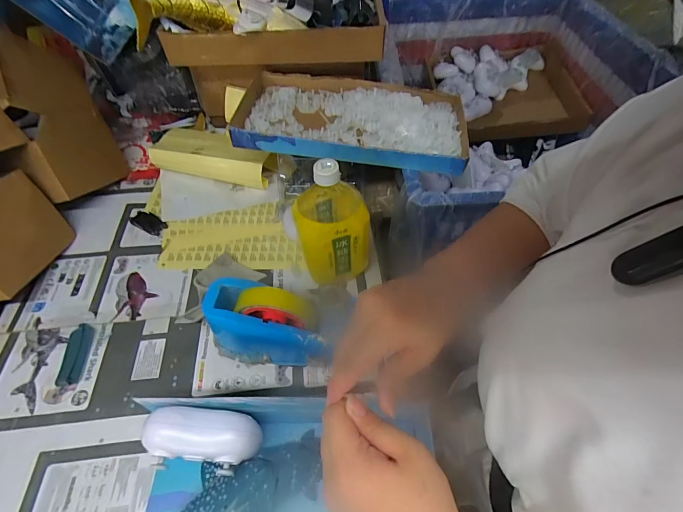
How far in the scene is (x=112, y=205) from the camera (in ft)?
2.138

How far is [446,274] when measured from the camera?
0.274 meters

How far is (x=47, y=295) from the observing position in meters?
0.542

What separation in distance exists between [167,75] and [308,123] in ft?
1.110

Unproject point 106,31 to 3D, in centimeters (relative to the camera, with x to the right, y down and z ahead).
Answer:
(-40.1, -38.3, 59.0)

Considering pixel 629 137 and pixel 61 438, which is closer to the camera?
pixel 629 137

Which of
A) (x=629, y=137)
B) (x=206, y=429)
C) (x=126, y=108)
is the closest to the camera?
(x=629, y=137)

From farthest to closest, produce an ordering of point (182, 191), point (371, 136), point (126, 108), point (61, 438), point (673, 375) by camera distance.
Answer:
1. point (126, 108)
2. point (182, 191)
3. point (371, 136)
4. point (61, 438)
5. point (673, 375)

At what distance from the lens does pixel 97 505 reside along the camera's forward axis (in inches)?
14.95

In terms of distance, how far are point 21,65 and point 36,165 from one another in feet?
0.515

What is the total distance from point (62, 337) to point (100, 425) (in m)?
0.158

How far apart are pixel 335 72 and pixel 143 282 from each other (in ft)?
1.652

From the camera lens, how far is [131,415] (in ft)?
1.409

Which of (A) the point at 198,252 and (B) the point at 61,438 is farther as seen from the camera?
(A) the point at 198,252

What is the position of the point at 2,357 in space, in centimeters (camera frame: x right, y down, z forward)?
(-47.2, 14.1, 48.1)

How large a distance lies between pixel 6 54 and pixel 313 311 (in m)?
0.615

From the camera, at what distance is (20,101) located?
1.776 feet

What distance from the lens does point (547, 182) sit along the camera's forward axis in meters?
0.298

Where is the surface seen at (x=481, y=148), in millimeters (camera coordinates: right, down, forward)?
(352, -271, 869)

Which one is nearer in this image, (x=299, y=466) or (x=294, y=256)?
(x=299, y=466)

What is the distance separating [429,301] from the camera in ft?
0.798

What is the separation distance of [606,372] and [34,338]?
66.0 cm

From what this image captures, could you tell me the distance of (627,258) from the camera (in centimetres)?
17.2
